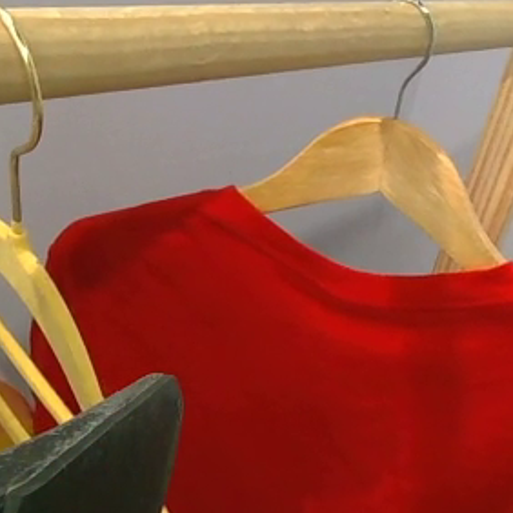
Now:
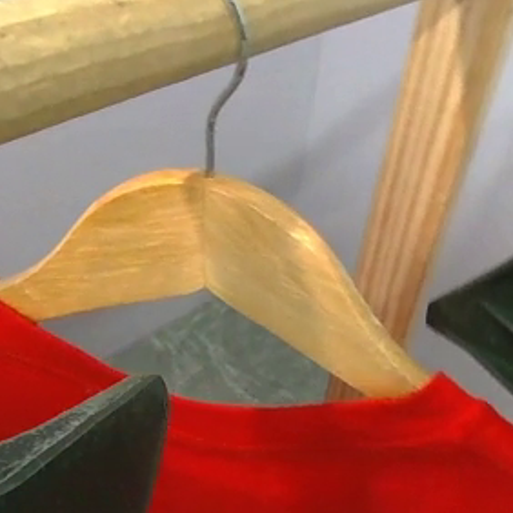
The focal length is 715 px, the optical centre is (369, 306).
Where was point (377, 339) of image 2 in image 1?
[479, 230]
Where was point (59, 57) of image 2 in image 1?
[362, 29]
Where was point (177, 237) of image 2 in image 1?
[369, 155]
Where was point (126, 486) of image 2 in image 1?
on the gripper
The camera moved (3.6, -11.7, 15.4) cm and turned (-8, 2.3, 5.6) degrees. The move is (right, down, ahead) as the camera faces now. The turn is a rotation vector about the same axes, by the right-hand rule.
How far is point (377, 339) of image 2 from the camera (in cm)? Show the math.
Match in image 1: (479, 230)
Lens distortion: small
Without the rotation = (479, 230) rotated by (8, -2.3, -5.6) degrees = (439, 118)
Parallax in y = 118 - 339 = -221 px
Pixels from centre = 118 - 306 = -188 px
Depth = (focal length · move down - pixels from centre · move ahead) / parallax = (715 · (-11.7) - (-188) · 15.4) / (-221) = (-8365.5 - (-2895.2)) / (-221) = -5470.3 / (-221) = 24.8 cm
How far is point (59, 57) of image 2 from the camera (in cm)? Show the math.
Match in image 1: (362, 29)
Lens distortion: small
Without the rotation = (362, 29) rotated by (8, -2.3, -5.6) degrees = (298, -90)
Parallax in x = 298 - 59 = 239 px
Pixels from centre = 298 - 369 = -71 px
Depth = (focal length · move right - pixels from centre · move ahead) / parallax = (715 · 3.6 - (-71) · 15.4) / 239 = (2574 - (-1093.4)) / 239 = 3667.4 / 239 = 15.3 cm
